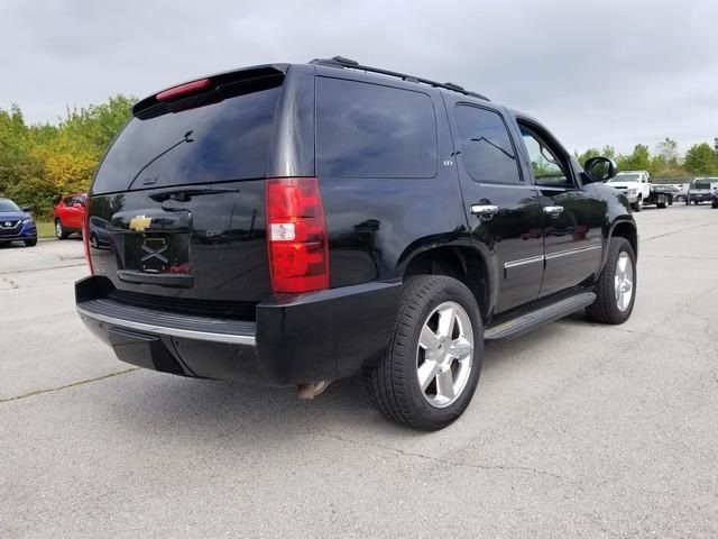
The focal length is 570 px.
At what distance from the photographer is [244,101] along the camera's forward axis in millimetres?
2680

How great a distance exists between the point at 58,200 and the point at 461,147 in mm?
31985

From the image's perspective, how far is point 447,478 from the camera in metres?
2.53

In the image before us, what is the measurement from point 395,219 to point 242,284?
0.77 meters

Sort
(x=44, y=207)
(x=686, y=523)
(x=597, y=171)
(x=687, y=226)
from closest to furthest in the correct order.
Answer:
(x=686, y=523)
(x=597, y=171)
(x=687, y=226)
(x=44, y=207)

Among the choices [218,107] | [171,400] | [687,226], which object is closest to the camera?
[218,107]

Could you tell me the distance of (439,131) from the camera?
3260 mm

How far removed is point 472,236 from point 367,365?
1.03m

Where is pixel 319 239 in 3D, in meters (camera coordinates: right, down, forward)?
(-0.17, -0.12, 2.40)

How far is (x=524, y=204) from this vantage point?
3.76 meters

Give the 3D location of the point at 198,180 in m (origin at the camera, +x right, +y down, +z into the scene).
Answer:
(-0.74, -0.41, 2.63)

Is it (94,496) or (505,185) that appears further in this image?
(505,185)

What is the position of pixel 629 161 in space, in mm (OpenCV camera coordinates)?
(35305, -14107, 74500)

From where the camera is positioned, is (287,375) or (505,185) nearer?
(287,375)

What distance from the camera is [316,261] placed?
2393 millimetres

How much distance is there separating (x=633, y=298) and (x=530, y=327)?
2286mm

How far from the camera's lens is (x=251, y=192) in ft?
7.99

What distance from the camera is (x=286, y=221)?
7.71ft

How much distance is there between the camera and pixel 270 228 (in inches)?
93.3

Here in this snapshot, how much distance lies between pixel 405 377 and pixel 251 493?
0.86m

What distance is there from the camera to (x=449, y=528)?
2168mm

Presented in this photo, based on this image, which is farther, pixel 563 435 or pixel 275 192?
pixel 563 435

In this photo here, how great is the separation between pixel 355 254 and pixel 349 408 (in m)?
1.23
